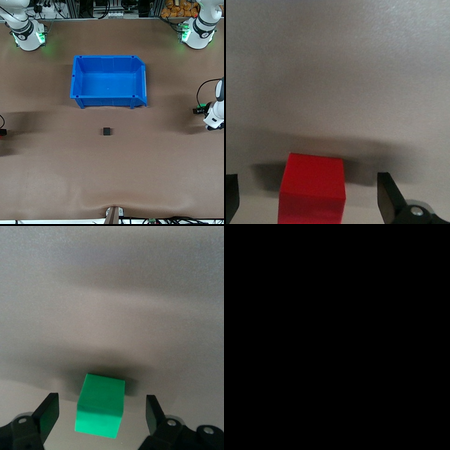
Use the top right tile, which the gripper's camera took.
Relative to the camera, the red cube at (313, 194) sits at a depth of 13 centimetres.
